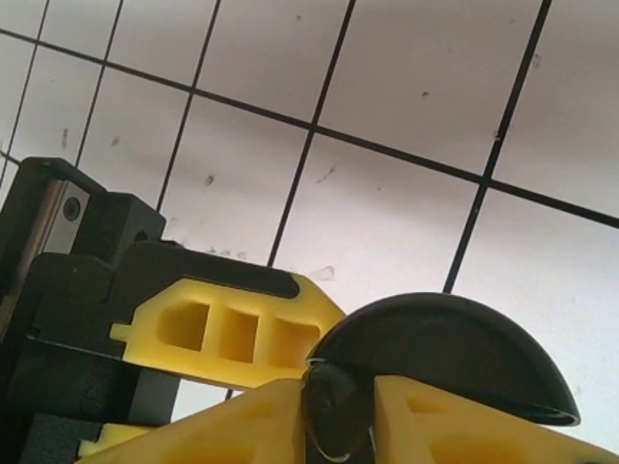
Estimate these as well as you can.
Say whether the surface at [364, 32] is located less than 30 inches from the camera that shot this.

yes

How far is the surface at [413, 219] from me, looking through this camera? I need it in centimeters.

26.8

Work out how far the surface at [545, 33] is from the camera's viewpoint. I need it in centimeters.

23.5

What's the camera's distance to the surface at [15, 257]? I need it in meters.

0.134

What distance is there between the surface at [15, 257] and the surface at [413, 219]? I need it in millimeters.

179

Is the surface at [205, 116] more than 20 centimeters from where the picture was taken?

yes

